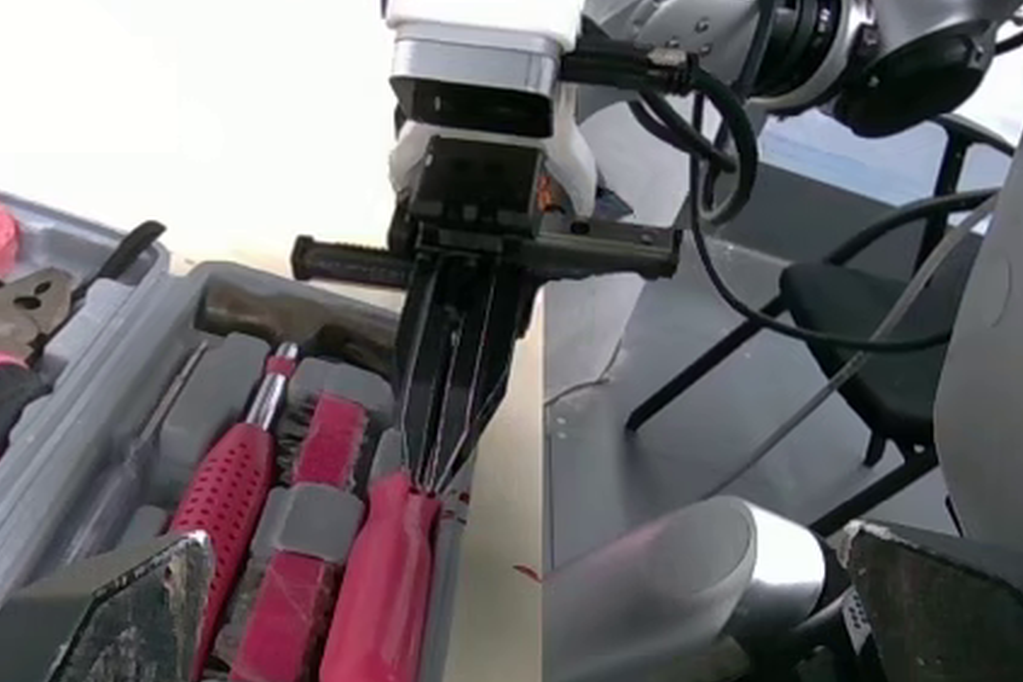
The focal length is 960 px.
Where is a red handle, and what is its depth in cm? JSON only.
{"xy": [380, 596], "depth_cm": 24.5}
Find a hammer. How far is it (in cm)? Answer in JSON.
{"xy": [303, 318], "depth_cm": 34.4}
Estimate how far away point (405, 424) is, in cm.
27.1
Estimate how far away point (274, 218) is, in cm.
42.0
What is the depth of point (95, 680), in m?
0.073
